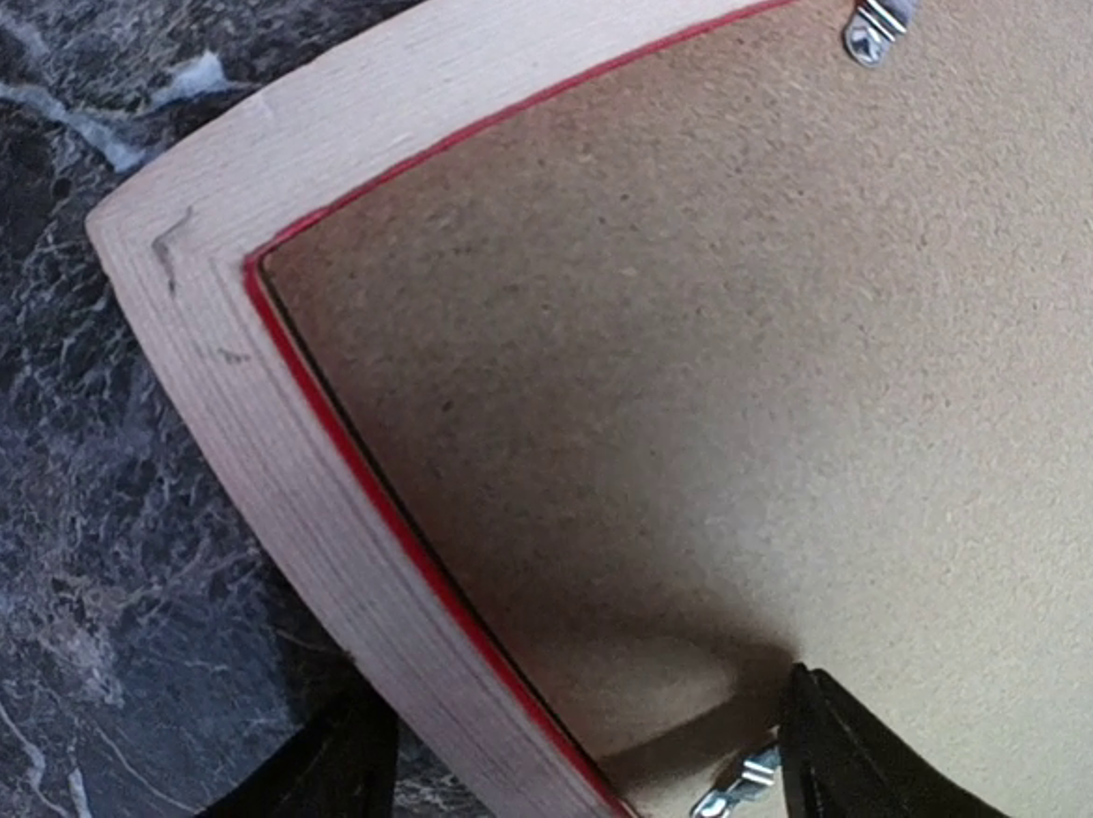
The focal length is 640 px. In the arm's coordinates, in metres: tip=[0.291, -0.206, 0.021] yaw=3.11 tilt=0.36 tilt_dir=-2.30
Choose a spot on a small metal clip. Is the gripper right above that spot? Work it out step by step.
Small metal clip: at (886, 10)
Going straight down, the gripper lands at: (585, 701)
Gap right in the picture ≈ 0.050 m
Gap up in the picture ≈ 0.111 m
Picture right, in the arm's axes = (cos(yaw), sin(yaw)) = (cos(3.11), sin(3.11)) = (-1.000, 0.032)
Picture up, in the arm's axes = (-sin(yaw), cos(yaw)) = (-0.032, -1.000)
Move = gap right * picture right + gap up * picture up = 0.050 * (-1.000, 0.032) + 0.111 * (-0.032, -1.000) = (-0.054, -0.109) m
Goal = tip + move = (0.291, -0.206) + (-0.054, -0.109) = (0.237, -0.315) m
Length of the move = sqrt((-0.054)^2 + (-0.109)^2) = 0.122 m
Lined up (within 0.02 m)? 0.122 >= 0.02, so no
